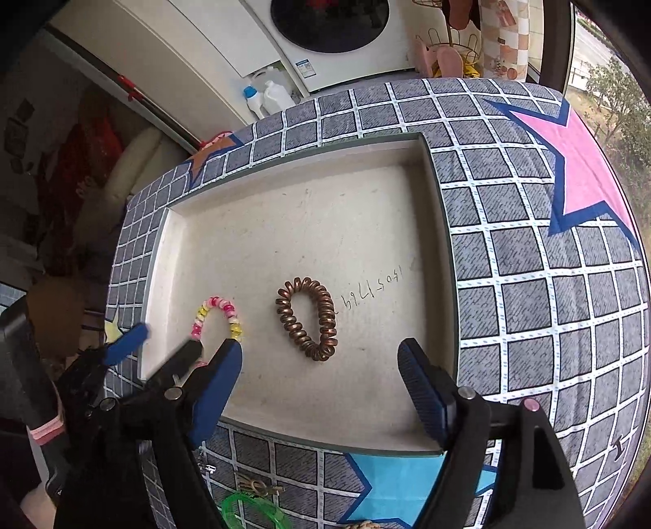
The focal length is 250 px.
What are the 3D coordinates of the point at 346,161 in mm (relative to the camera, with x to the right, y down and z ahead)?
(23, -96, 191)

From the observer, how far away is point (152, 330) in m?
0.24

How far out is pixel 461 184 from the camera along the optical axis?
0.16 metres

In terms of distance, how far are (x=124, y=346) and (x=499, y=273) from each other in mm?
321

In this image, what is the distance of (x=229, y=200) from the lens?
251 millimetres

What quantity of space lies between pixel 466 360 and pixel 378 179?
15.3 cm

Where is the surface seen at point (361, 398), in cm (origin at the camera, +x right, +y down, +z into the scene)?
(2.9, 8.2, 15.4)

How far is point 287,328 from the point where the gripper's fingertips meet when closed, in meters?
0.05

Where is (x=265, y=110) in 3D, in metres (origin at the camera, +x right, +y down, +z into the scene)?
(-0.267, -0.835, 1.032)

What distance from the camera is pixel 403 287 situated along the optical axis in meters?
0.16

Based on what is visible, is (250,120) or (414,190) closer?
(414,190)

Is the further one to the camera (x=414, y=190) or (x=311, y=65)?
(x=311, y=65)

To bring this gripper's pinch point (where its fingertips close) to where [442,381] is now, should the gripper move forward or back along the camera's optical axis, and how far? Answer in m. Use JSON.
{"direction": "back", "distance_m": 0.055}

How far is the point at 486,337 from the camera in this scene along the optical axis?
0.438 feet

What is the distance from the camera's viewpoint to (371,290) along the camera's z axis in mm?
170

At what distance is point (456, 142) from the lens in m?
0.17

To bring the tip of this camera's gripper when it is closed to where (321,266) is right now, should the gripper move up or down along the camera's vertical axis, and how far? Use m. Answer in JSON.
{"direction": "up", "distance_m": 0.045}

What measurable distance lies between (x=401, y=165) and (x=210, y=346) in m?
0.23

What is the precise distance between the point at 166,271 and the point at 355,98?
0.30m

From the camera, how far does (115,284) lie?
0.35 metres

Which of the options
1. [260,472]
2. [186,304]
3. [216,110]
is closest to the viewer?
[260,472]

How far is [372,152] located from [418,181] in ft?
0.14

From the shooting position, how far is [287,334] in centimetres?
18.6

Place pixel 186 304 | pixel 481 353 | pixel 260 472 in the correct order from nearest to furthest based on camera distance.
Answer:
pixel 481 353 → pixel 260 472 → pixel 186 304

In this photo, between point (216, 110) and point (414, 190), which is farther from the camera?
point (216, 110)

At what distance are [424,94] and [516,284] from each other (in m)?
0.21

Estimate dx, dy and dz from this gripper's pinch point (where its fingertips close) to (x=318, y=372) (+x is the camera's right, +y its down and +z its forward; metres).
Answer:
(-0.001, 0.031, 0.041)
